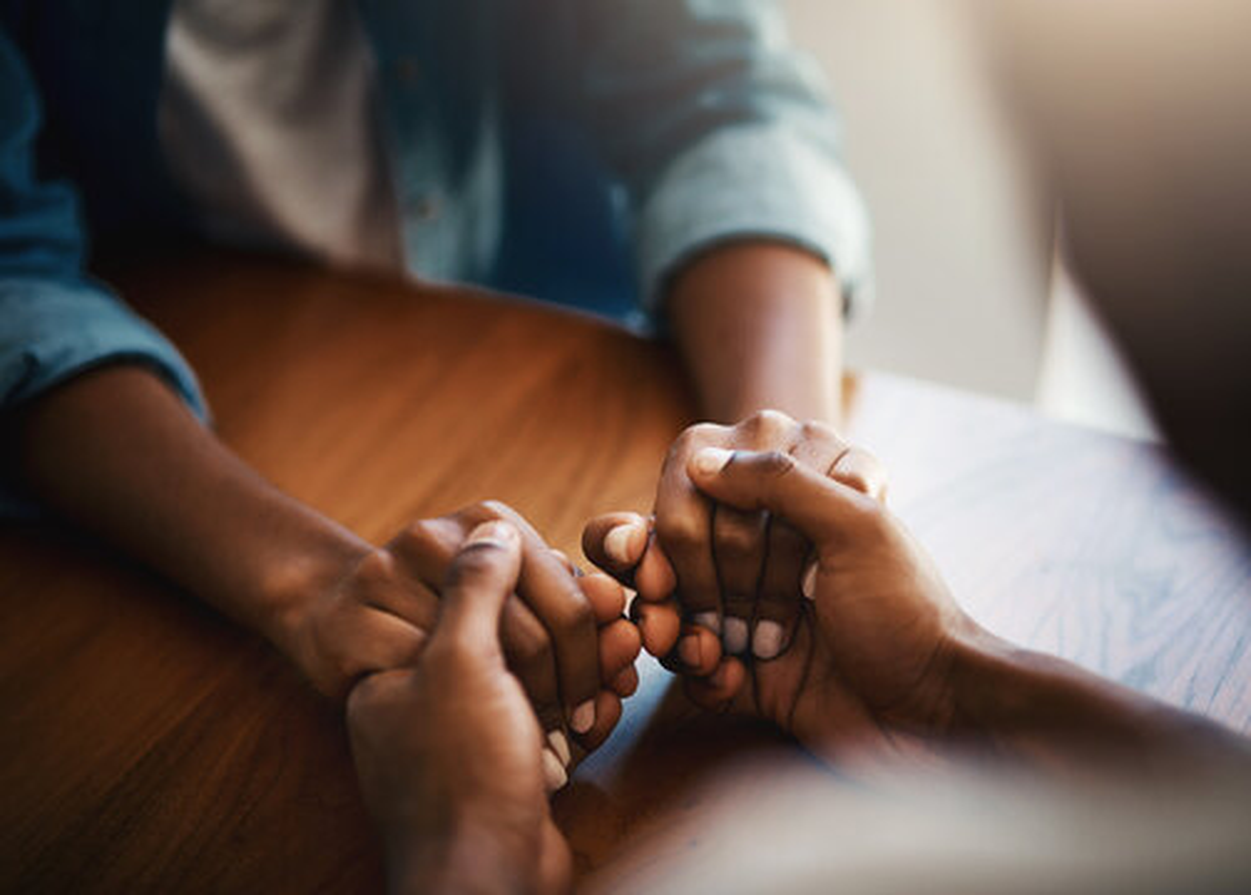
Q: The rolled-up sleeve at pixel (754, 207) and pixel (110, 133): distance?
A: About 453 mm.
Q: Give me the range from the camera to the rolled-up sleeve at pixel (754, 207).
A: 713 mm or so.
Q: Which is nearer in depth, pixel (1038, 488) or pixel (110, 133)?
A: Pixel (1038, 488) is nearer.
Q: I'd like to know the distance between pixel (933, 744) and pixel (1038, 488).
A: Estimated: 192 mm.
Q: Pixel (374, 50) vs pixel (933, 744): is the first one nearer the camera? Return a boolean.
A: False
